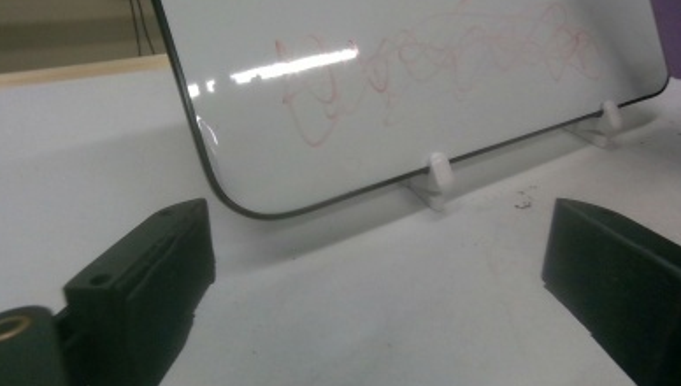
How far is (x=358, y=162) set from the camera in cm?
20.6

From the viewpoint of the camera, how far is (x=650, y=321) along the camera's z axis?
0.066 m

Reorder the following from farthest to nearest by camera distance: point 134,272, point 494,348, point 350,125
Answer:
point 350,125 > point 494,348 > point 134,272

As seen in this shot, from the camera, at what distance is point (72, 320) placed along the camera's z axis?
0.192 feet

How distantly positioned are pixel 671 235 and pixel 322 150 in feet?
0.714

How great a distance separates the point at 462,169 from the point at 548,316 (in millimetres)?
116

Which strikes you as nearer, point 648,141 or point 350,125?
point 350,125

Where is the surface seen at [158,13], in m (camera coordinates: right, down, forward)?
(-0.083, -0.082, 0.172)

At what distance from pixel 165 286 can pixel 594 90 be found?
326 millimetres

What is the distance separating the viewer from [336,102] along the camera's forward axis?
202 mm

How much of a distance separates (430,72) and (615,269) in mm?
176

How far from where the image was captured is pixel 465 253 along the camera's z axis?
21.1 centimetres

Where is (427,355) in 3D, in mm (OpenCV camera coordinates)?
(38, 71, 166)

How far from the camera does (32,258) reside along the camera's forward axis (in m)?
0.195

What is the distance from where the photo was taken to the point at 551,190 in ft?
0.841

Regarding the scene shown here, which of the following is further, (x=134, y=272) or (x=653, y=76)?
(x=653, y=76)

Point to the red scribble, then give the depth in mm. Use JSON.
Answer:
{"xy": [432, 60], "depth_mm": 228}

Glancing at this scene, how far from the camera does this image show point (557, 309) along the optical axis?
7.35 inches
